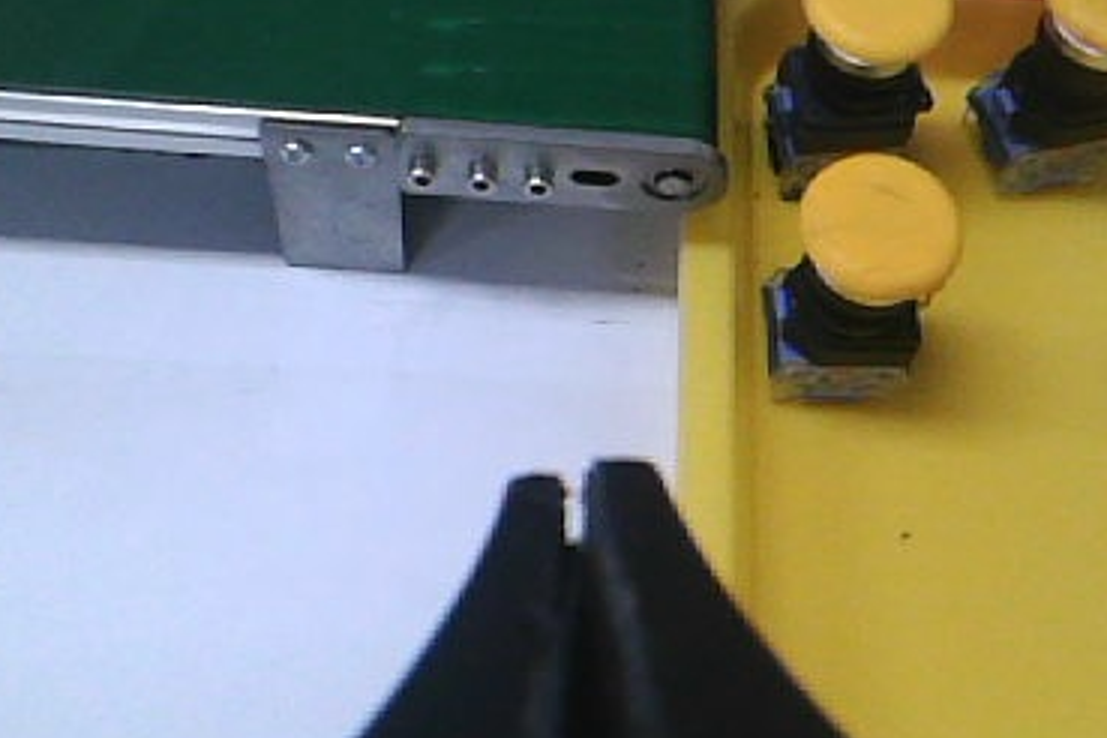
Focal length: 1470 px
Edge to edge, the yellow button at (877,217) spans 0.04 metres.
